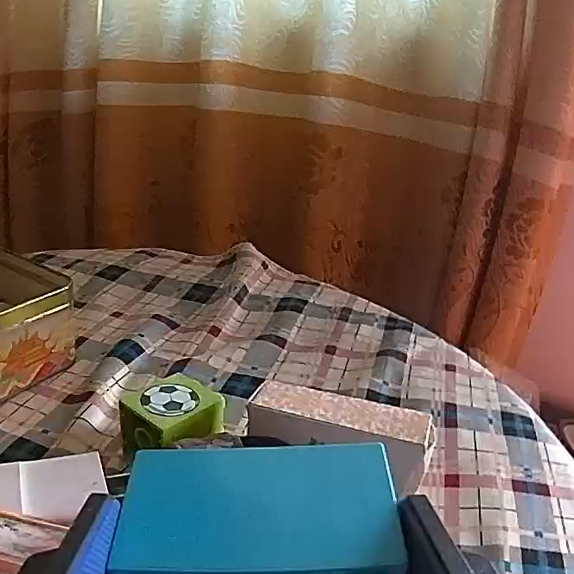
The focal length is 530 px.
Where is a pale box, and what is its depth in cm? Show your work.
Position in the image: (337, 427)
Edge pixels: (249, 401), (427, 458)
Apparent size = √((427 − 249)² + (458 − 401)²) = 187 px
Physical size ≈ 7.7 cm
Depth = focal length × physical size / apparent size = 530 × 7.7 / 187 = 21.8 cm
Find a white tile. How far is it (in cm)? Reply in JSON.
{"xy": [49, 485], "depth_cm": 19.7}
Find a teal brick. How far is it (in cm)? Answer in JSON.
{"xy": [263, 522], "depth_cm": 10.9}
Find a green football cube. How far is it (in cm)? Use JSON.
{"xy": [172, 411], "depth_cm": 23.1}
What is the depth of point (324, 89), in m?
0.565
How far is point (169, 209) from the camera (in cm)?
71.8
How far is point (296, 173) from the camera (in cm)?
63.5
